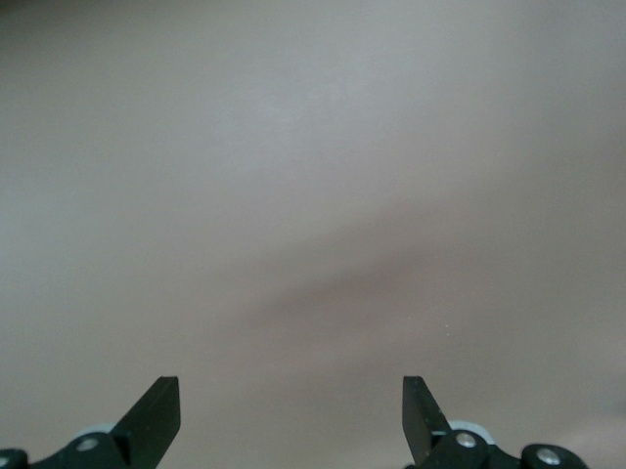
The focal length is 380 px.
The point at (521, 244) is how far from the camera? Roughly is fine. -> 0.58 m.
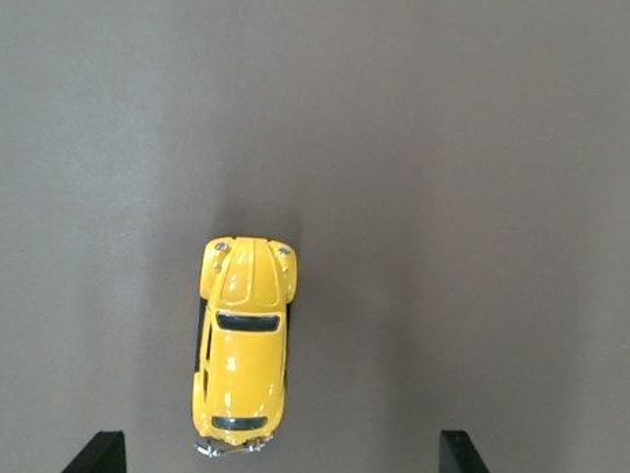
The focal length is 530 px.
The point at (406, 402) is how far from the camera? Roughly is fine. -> 0.30 m.
